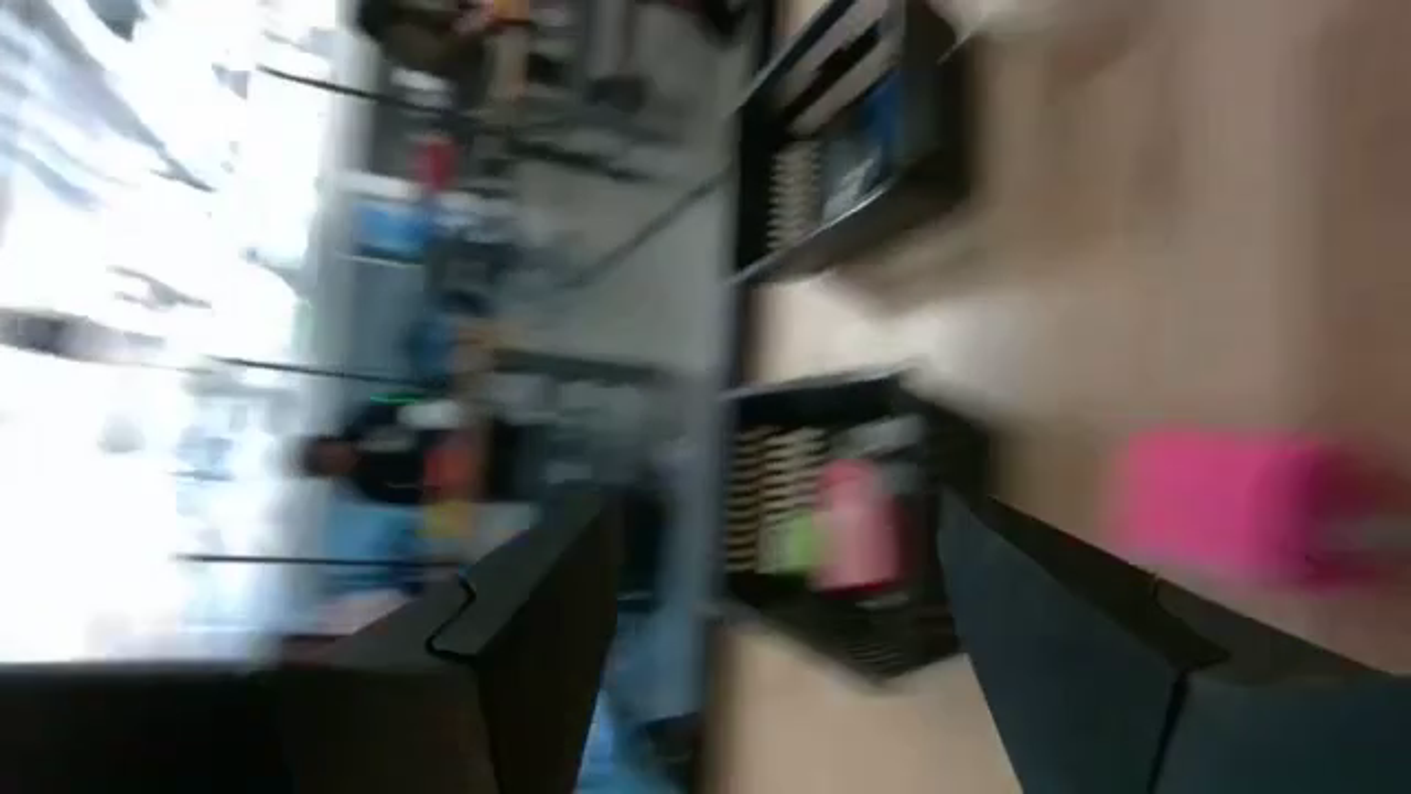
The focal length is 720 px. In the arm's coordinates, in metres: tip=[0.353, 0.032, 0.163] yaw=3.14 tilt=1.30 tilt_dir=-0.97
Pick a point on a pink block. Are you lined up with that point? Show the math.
Pink block: pixel (1235, 506)
Where the gripper would land, going straight down: (1337, 635)
Gap right in the picture ≈ 0.008 m (measured parallel to the ground, though from here the point appears left of the landing spot)
Gap up in the picture ≈ 0.022 m
Picture right, in the arm's axes = (cos(yaw), sin(yaw)) = (cos(3.14), sin(3.14)) = (-1.000, 0.002)
Picture up, in the arm's axes = (-sin(yaw), cos(yaw)) = (-0.002, -1.000)
Move = gap right × picture right + gap up × picture up = 0.008 × (-1.000, 0.002) + 0.022 × (-0.002, -1.000) = (-0.008, -0.022) m
New position = tip + move = (0.353, 0.032) + (-0.008, -0.022) = (0.345, 0.010) m
Distance to move = √((-0.008)² + (-0.022)²) = 0.023 m
Lined up (within 0.02 m)? 0.023 ≥ 0.02, so no
